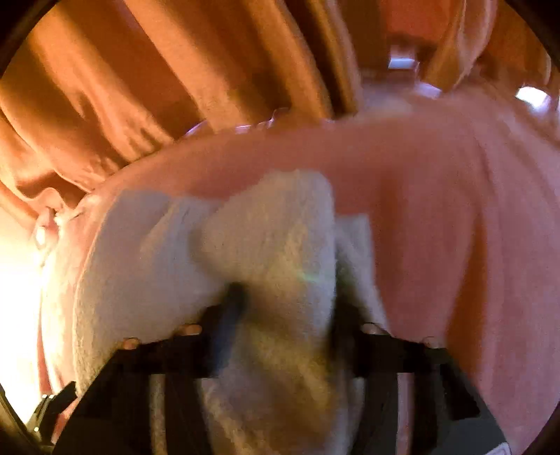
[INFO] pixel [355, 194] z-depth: 0.176 metres
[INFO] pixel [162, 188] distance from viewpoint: 0.263 metres
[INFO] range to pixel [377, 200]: 0.165 metres
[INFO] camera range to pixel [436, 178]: 0.151 metres
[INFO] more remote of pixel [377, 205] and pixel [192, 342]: pixel [377, 205]
